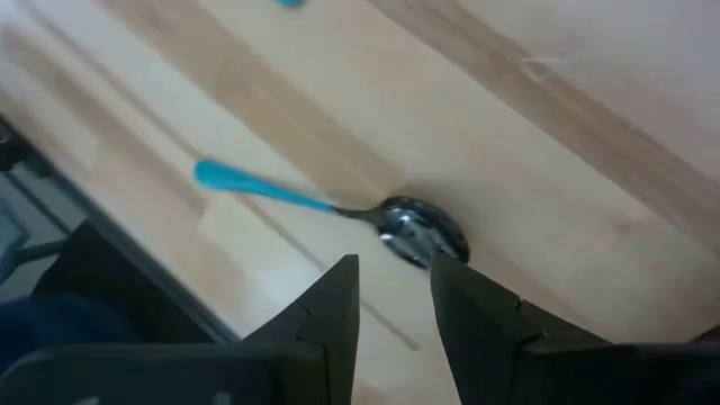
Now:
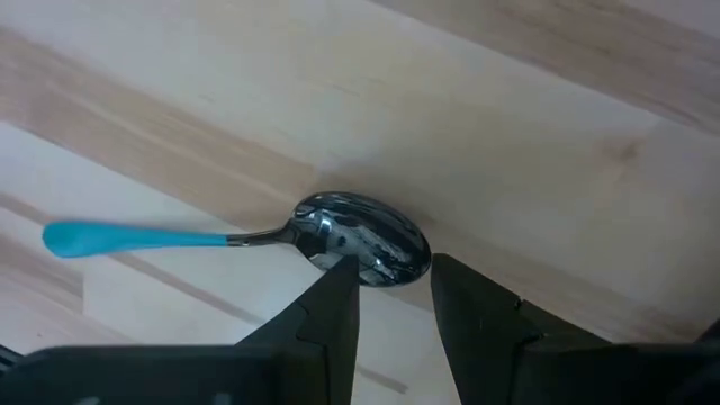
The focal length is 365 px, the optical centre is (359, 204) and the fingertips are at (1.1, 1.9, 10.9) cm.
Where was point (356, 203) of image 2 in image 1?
[432, 212]
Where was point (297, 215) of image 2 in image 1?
[387, 207]
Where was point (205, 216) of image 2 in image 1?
[312, 186]
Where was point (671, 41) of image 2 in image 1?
[666, 163]
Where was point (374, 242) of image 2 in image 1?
[438, 243]
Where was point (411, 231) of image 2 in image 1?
[460, 237]
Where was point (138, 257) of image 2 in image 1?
[253, 200]
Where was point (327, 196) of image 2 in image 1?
[413, 202]
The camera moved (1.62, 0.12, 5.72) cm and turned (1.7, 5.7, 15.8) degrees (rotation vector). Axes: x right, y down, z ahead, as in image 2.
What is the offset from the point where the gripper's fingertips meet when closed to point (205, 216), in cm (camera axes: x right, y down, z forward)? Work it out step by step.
Same point in image 1: (312, 186)
Lens distortion: small
Corrected for the turn = (312, 186) rotated by (-1.7, -5.7, -15.8) degrees = (273, 215)
Disparity in x = 273 - 205 = 68 px
Pixels from centre = 273 - 359 = -86 px
Depth = (focal length × move right - pixels from centre × move ahead) / disparity = (365 × 1.62 - (-86) × 5.72) / 68 = (591.3 - (-491.92)) / 68 = 1083.22 / 68 = 15.9 cm
Right of the camera = (x - centre x) × depth / focal length = (205 - 359) × 15.9 / 365 = -6.7 cm
Down from the camera = (y - centre y) × depth / focal length = (216 - 204) × 15.9 / 365 = 0.5 cm
Offset = (right, down, depth) - fingertips = (-6.7, 0.5, 15.9) - (1.1, 1.9, 10.9) = (-7.8, -1.4, 5.0) cm
Is that point where the fingertips would close? no
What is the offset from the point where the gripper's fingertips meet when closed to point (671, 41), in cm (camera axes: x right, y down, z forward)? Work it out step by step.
Same point in image 1: (666, 163)
Lens distortion: small
Corrected for the turn = (666, 163) rotated by (-1.7, -5.7, -15.8) degrees = (589, 105)
Disparity in x = 589 - 671 = -82 px
Pixels from centre = 589 - 359 = 230 px
Depth = (focal length × move right - pixels from centre × move ahead) / disparity = (365 × 1.62 - 230 × 5.72) / (-82) = (591.3 - 1315.6) / (-82) = -724.3 / (-82) = 8.8 cm
Right of the camera = (x - centre x) × depth / focal length = (671 - 359) × 8.8 / 365 = 7.5 cm
Down from the camera = (y - centre y) × depth / focal length = (41 - 204) × 8.8 / 365 = -3.9 cm
Offset = (right, down, depth) - fingertips = (7.5, -3.9, 8.8) - (1.1, 1.9, 10.9) = (6.4, -5.8, -2.1) cm
Is that point where the fingertips would close? no
